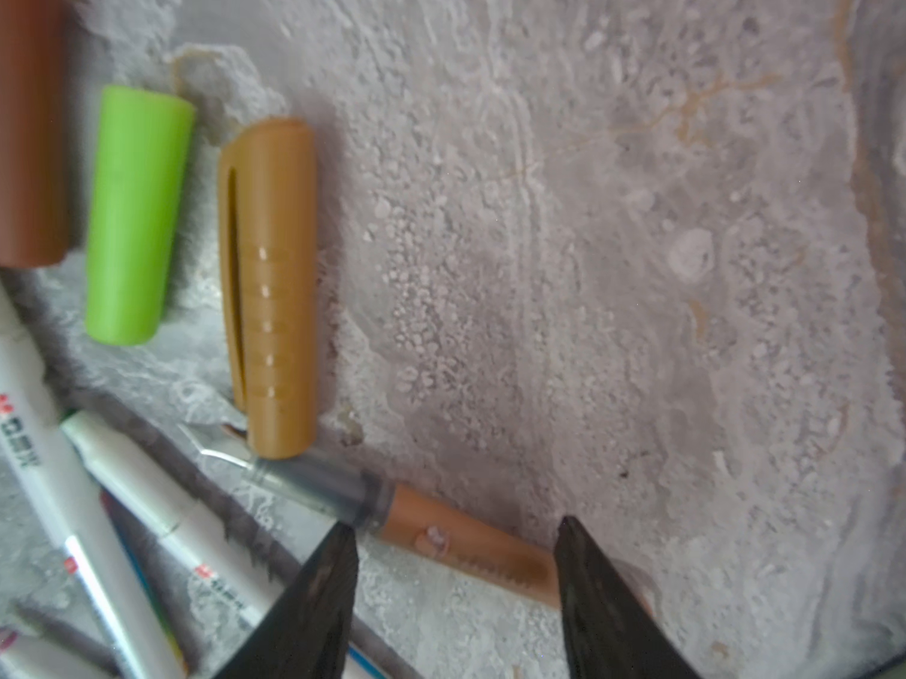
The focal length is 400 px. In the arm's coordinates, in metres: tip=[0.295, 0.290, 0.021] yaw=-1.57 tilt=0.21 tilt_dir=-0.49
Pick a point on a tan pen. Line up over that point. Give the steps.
Tan pen: at (364, 500)
Where the gripper would land: (453, 542)
Gap right in the picture ≈ -0.020 m
Gap up in the picture ≈ 0.011 m
Picture right, in the arm's axes = (cos(yaw), sin(yaw)) = (cos(-1.57), sin(-1.57)) = (0.001, -1.000)
Picture up, in the arm's axes = (-sin(yaw), cos(yaw)) = (1.000, 0.001)
Move = gap right × picture right + gap up × picture up = -0.020 × (0.001, -1.000) + 0.011 × (1.000, 0.001) = (0.011, 0.020) m
Goal = tip + move = (0.295, 0.290) + (0.011, 0.020) = (0.306, 0.310) m
Length of the move = √(0.011² + 0.020²) = 0.023 m
Lined up to begin with (within 0.02 m)? 0.023 ≥ 0.02, so no
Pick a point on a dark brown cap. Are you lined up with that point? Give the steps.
Dark brown cap: at (9, 11)
Where the gripper would land: (453, 542)
Gap right in the picture ≈ -0.065 m
Gap up in the picture ≈ 0.098 m
Picture right, in the arm's axes = (cos(yaw), sin(yaw)) = (cos(-1.57), sin(-1.57)) = (0.001, -1.000)
Picture up, in the arm's axes = (-sin(yaw), cos(yaw)) = (1.000, 0.001)
Move = gap right × picture right + gap up × picture up = -0.065 × (0.001, -1.000) + 0.098 × (1.000, 0.001) = (0.098, 0.065) m
Goal = tip + move = (0.295, 0.290) + (0.098, 0.065) = (0.393, 0.355) m
Length of the move = √(0.098² + 0.065²) = 0.118 m
Lined up (within 0.02 m)? 0.118 ≥ 0.02, so no
